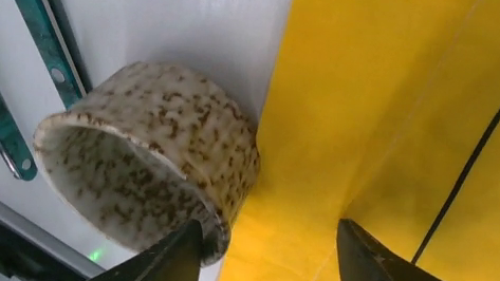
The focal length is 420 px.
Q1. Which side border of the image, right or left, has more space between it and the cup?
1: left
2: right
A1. 2: right

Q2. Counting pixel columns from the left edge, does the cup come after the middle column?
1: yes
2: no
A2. 2: no

